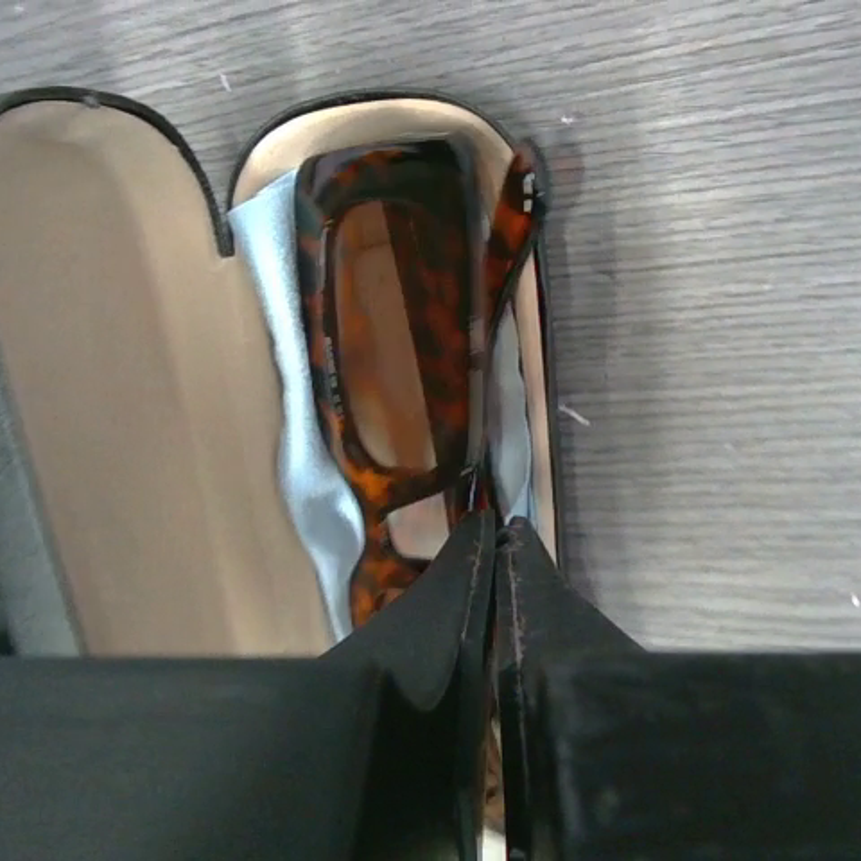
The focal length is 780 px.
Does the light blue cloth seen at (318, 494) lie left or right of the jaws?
left

